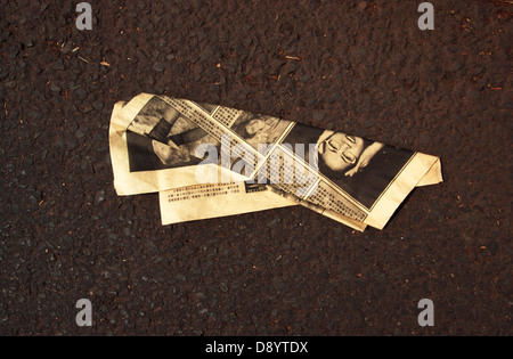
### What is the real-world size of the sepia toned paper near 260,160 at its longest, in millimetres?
Around 280 millimeters, longest side.

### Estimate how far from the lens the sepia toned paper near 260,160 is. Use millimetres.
About 480 millimeters.

